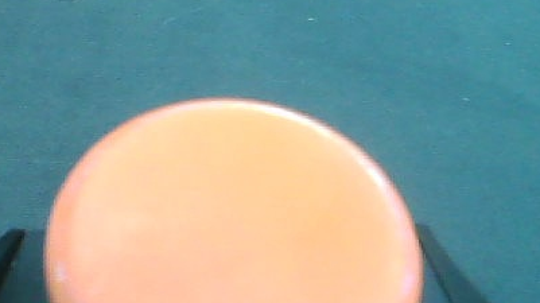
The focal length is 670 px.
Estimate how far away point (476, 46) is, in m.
0.651
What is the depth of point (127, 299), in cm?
7.9
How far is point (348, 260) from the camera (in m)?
0.084
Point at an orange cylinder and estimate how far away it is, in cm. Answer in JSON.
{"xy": [236, 265], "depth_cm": 8.3}
